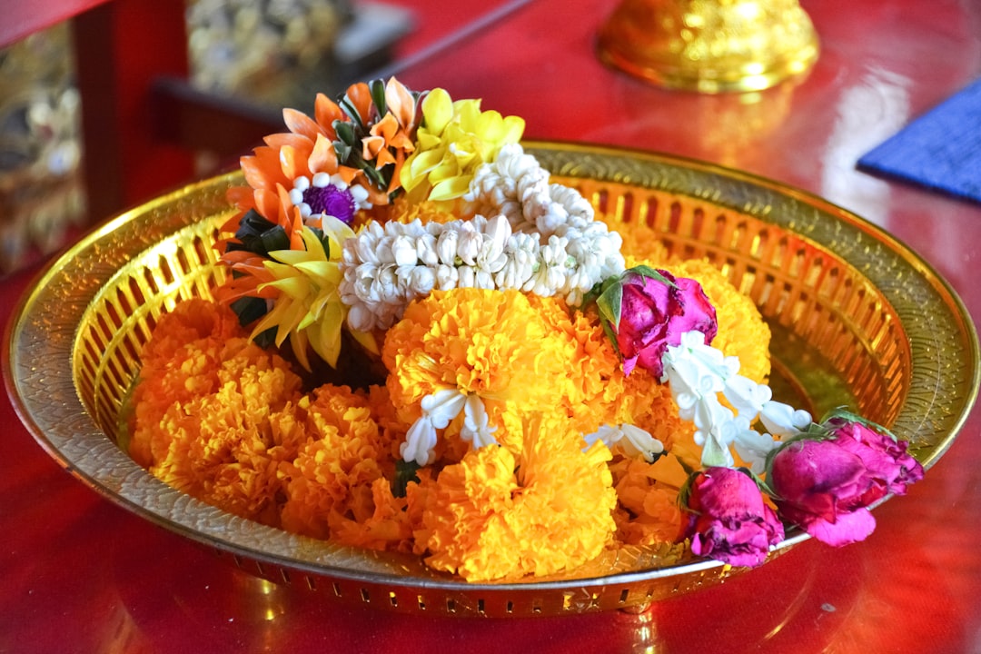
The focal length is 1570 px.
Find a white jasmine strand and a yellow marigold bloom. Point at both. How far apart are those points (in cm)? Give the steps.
White jasmine strand: pixel (718, 419), depth ≈ 48.7 cm
Yellow marigold bloom: pixel (522, 506), depth ≈ 45.6 cm
Offset across the image ≈ 6.6 cm
Depth offset = 48.7 - 45.6 = 3.1 cm
Straight-line distance = √(offset across the image² + depth offset²) = √(6.6² + 3.1²) = 7.3 cm
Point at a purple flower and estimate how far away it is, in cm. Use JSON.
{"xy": [840, 480], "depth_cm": 45.4}
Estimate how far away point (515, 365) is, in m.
0.47
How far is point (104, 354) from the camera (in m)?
0.58
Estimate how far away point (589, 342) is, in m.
0.50
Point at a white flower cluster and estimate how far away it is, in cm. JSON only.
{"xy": [481, 247], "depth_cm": 49.2}
